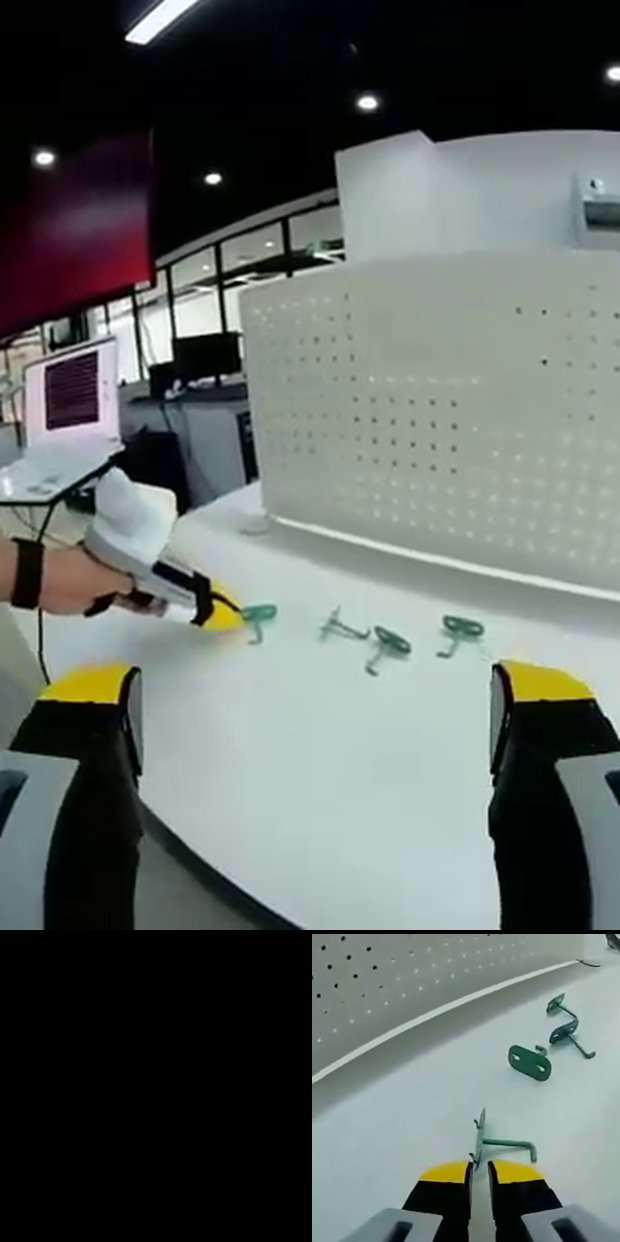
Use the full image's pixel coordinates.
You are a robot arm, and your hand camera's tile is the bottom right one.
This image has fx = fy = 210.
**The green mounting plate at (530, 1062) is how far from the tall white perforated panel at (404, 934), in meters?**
0.213 m

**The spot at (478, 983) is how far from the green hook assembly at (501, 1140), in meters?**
0.257 m

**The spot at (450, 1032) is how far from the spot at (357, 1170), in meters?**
0.190 m

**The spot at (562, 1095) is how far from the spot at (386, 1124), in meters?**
0.155 m

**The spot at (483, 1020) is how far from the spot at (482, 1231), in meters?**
0.236 m

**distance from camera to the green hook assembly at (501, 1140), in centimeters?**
14.3 cm

